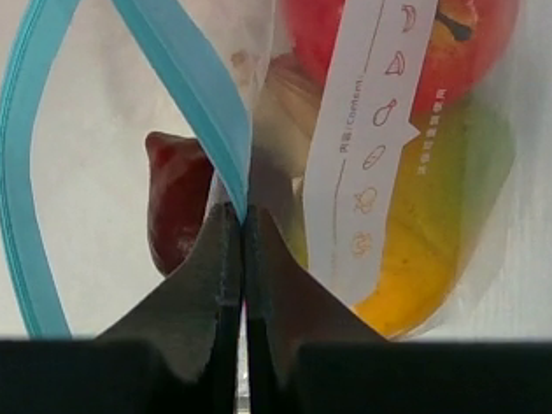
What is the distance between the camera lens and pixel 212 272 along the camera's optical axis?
0.105m

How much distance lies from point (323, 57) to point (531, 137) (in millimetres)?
117

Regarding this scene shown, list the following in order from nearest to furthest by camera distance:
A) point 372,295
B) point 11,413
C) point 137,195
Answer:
1. point 11,413
2. point 372,295
3. point 137,195

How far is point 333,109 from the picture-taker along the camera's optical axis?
8.06 inches

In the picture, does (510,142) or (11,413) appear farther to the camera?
(510,142)

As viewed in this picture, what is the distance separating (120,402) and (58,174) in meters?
0.321

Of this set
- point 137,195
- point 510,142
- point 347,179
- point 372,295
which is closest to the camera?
point 347,179

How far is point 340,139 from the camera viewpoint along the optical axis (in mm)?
208

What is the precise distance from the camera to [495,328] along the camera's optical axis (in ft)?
1.053

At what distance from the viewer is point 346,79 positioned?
0.203 metres

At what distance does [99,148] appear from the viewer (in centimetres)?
32.7

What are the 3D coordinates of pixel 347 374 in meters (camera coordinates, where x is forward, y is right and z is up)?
(0.035, 0.003, -0.008)

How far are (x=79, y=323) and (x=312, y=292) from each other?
30.1cm

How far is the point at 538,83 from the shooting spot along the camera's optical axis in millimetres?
273

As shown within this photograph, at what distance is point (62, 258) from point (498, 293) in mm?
215

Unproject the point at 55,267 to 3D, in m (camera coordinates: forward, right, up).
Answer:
(0.361, -0.116, -0.031)

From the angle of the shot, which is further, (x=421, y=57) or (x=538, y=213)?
(x=538, y=213)

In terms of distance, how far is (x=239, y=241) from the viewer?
0.402 feet

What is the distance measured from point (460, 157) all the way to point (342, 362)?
0.729ft

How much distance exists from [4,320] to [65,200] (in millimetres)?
90

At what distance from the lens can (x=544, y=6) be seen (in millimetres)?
261

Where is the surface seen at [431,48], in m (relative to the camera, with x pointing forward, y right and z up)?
(0.217, 0.050, 0.051)

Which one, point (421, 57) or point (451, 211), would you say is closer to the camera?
point (421, 57)
